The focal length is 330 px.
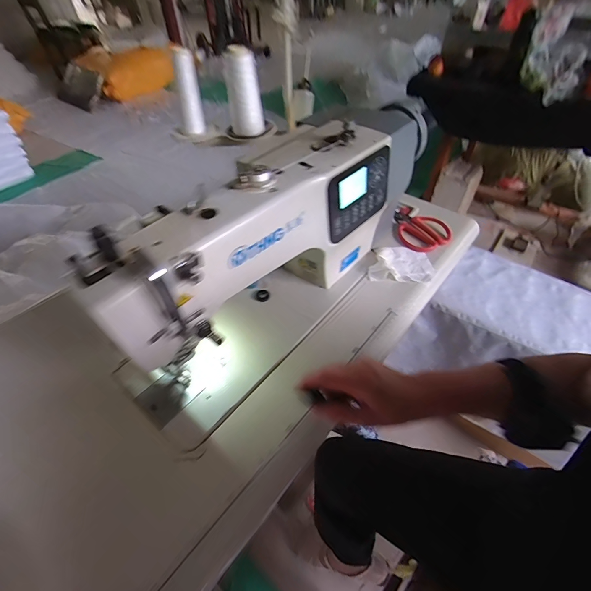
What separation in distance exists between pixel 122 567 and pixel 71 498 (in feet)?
0.338

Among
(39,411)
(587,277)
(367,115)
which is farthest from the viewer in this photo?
(587,277)

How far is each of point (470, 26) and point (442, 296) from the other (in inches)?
51.66

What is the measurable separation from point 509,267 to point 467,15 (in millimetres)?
1204

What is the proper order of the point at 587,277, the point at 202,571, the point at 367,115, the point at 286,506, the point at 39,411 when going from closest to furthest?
the point at 202,571 → the point at 39,411 → the point at 367,115 → the point at 286,506 → the point at 587,277

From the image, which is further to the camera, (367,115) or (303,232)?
(367,115)

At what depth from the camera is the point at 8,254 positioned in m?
1.430

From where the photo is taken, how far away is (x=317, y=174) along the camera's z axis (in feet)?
1.386

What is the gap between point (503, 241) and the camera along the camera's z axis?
1751 millimetres

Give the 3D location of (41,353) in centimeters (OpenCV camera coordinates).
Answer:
(-45.3, 10.3, 58.6)

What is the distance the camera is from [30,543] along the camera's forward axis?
345mm

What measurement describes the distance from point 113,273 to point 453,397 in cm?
38.1

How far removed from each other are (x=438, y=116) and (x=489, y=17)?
504 mm

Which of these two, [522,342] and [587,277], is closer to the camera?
[522,342]

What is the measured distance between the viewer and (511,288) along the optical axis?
87.1 cm

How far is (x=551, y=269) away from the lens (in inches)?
65.85

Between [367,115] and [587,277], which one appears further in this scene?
[587,277]

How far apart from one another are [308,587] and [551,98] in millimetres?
1731

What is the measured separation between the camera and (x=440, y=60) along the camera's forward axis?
1410 millimetres

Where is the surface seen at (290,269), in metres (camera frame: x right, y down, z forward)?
(-0.010, -0.049, 0.617)

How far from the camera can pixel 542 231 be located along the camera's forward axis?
183.3 centimetres

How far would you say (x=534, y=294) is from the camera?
85.7 cm

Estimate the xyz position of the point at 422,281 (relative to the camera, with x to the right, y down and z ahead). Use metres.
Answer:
(0.232, -0.025, 0.602)
